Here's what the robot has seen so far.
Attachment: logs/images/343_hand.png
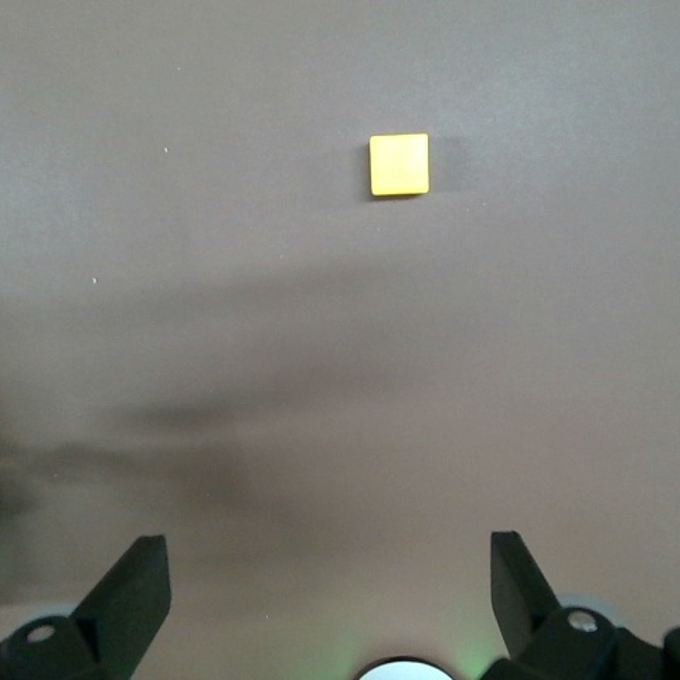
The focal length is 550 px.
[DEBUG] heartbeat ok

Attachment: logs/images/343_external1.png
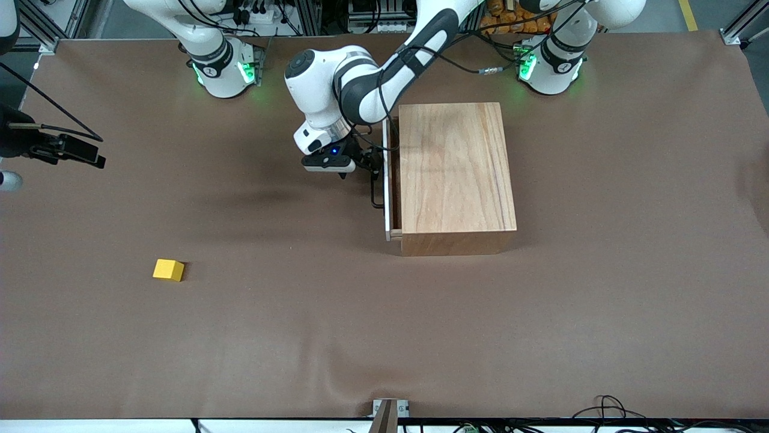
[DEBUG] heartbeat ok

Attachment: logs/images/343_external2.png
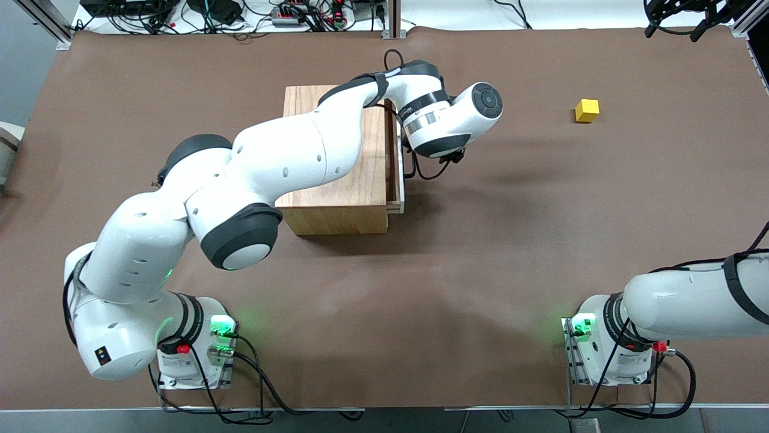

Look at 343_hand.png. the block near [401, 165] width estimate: 0.052 m
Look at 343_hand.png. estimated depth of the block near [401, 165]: 0.490 m
